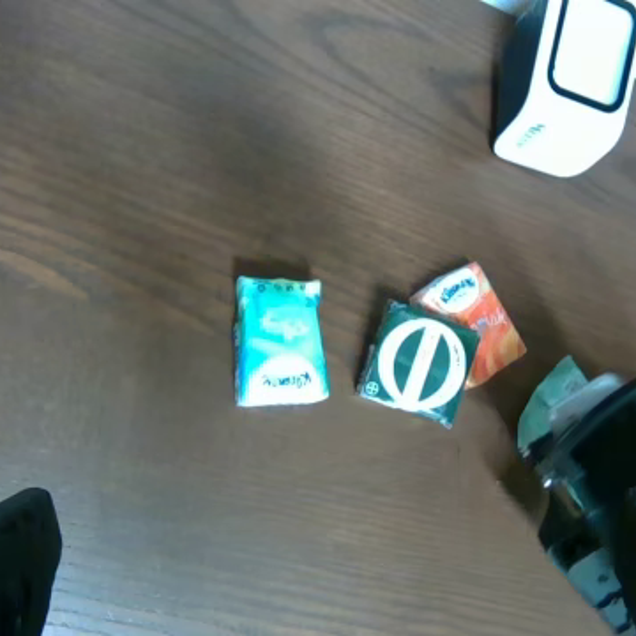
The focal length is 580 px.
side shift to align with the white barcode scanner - 169 millimetres right
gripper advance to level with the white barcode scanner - 378 millimetres
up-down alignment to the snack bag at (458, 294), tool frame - 84 millimetres down
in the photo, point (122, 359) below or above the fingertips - above
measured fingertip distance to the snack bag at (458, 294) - 312 millimetres
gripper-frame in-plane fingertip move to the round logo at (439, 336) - 67 millimetres right / 96 millimetres down
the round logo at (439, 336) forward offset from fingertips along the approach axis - 248 millimetres
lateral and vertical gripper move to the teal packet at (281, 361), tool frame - 29 millimetres left / 95 millimetres down
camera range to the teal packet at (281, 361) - 330 millimetres
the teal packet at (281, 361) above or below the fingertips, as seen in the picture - above
